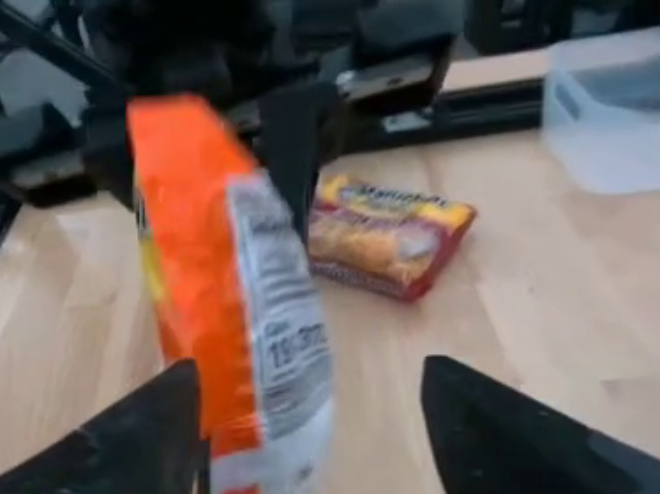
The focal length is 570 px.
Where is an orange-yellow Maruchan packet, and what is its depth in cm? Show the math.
Location: (239, 307)
Edge pixels: (166, 354), (323, 331)
Size in pixels = √((323 - 166)² + (354 - 331)²) = 159 px
True size ≈ 3.4 cm
Depth = focal length · true size / size in pixels = 570 · 3.4 / 159 = 12.2 cm
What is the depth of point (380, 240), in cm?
41.2
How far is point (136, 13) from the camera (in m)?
0.183
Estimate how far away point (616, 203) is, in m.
0.457
